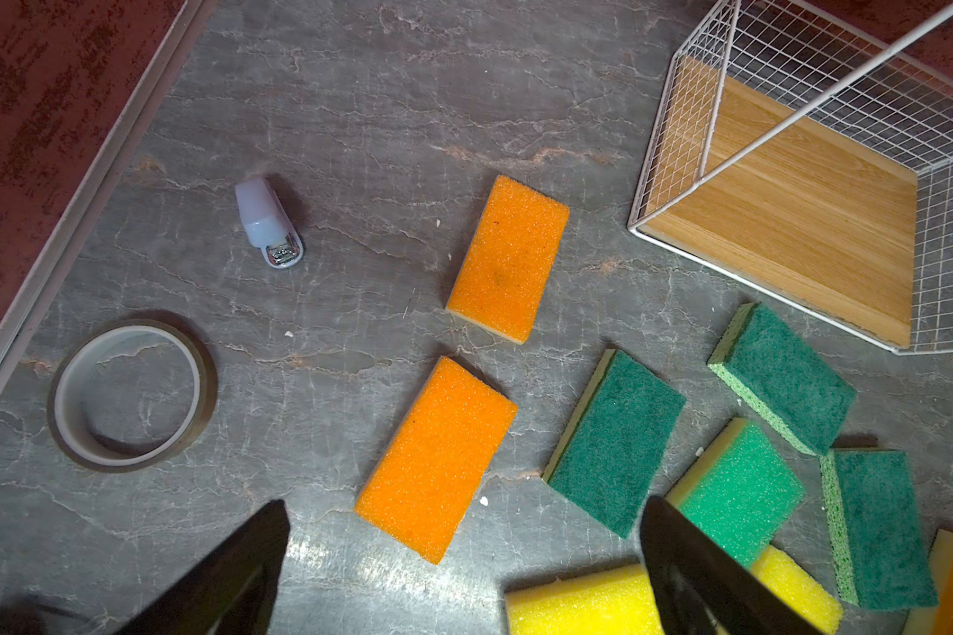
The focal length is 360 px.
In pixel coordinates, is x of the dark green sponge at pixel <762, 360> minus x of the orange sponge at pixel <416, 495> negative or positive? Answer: positive
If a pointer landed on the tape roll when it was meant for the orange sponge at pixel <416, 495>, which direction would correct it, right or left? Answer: right
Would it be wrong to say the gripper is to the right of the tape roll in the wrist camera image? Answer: no
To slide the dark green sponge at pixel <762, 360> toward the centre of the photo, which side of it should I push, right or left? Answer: right
